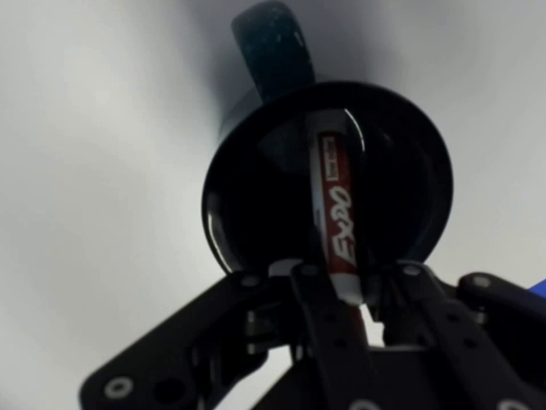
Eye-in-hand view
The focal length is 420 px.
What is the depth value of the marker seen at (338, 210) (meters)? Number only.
0.167
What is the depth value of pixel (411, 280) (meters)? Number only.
0.124
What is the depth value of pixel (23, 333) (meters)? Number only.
0.283
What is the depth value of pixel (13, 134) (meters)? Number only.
0.230
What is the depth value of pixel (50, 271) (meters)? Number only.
0.266
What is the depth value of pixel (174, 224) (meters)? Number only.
0.261
